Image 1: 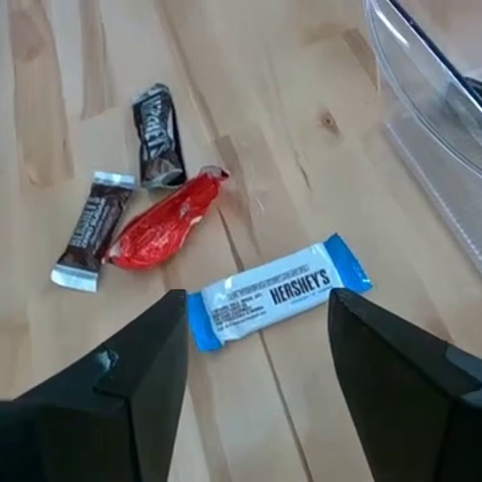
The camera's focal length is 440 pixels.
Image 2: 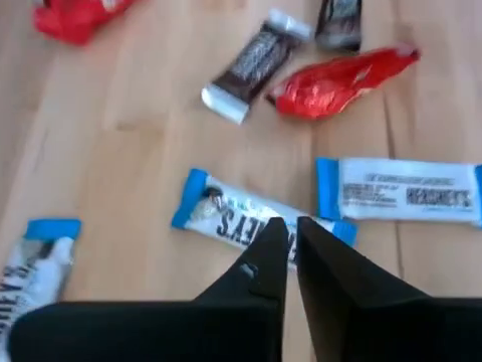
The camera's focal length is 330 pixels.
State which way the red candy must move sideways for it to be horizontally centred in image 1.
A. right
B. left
A
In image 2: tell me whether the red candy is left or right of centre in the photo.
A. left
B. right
B
